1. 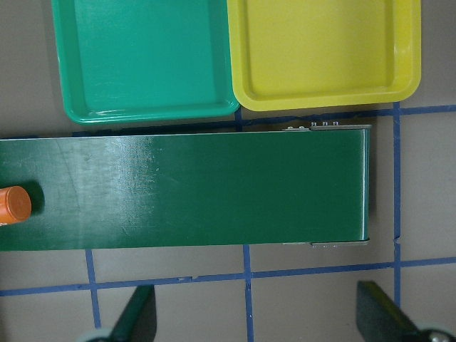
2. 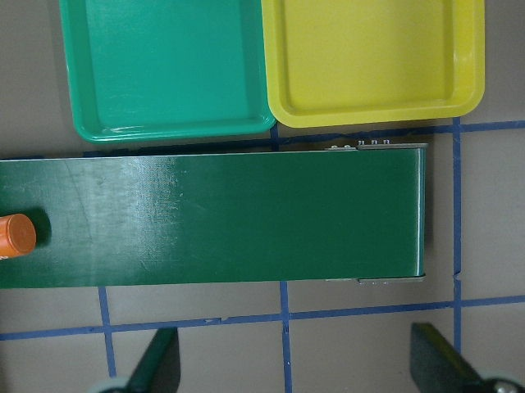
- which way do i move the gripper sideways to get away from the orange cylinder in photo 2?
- right
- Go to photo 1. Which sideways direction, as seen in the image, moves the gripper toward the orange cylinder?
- left
